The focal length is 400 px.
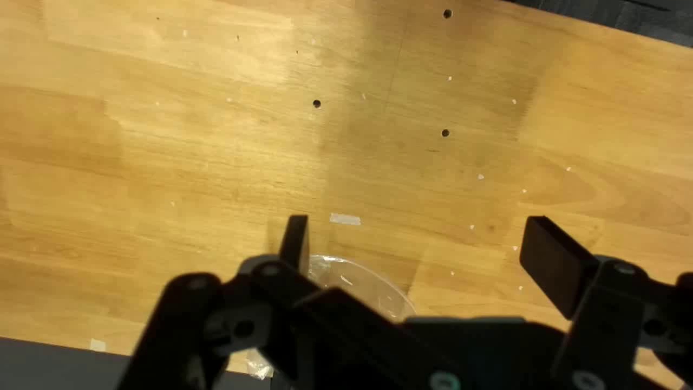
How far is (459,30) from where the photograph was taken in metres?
0.438

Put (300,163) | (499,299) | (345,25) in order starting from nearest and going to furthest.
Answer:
(345,25)
(300,163)
(499,299)

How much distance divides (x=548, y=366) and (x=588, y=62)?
47.6cm

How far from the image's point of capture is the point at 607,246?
55.1 cm

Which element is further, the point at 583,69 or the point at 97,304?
the point at 97,304

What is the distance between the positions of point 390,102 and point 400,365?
42.6cm

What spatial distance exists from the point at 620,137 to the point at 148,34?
569mm

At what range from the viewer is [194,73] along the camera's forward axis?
46.1 centimetres

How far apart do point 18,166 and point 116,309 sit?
0.238 m

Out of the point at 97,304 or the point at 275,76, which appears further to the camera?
the point at 97,304

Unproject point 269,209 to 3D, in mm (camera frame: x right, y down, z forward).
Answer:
(-103, 17, 529)

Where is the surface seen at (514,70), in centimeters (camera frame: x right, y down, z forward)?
(19.1, -14.4, 45.5)

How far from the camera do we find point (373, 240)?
546 mm

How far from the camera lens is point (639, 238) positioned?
0.545 meters

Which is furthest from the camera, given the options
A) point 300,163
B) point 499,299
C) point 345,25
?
point 499,299

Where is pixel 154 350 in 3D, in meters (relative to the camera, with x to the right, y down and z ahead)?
(-0.040, 0.032, 0.083)

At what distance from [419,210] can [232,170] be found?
24.9 cm

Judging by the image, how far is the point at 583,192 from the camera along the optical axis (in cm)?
51.8

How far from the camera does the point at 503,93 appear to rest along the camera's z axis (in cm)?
46.5

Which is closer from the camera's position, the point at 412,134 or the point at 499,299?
the point at 412,134

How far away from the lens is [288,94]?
469 mm

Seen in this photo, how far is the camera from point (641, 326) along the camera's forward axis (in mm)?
86

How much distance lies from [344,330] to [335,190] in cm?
43.6
